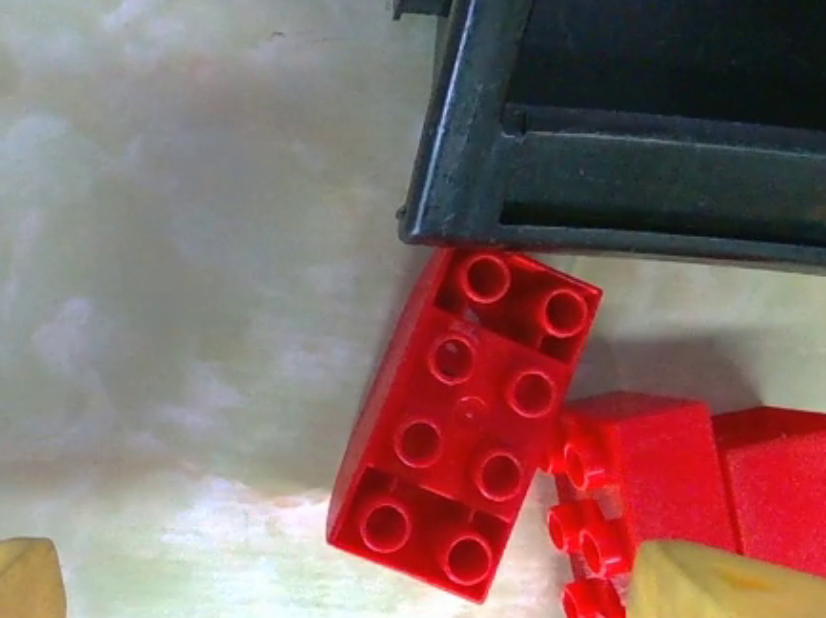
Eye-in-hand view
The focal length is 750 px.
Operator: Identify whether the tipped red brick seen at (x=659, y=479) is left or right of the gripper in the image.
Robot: Right.
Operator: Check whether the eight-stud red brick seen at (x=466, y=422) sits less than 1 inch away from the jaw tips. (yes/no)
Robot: No.
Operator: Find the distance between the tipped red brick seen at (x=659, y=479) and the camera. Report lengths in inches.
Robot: 5.1 inches.
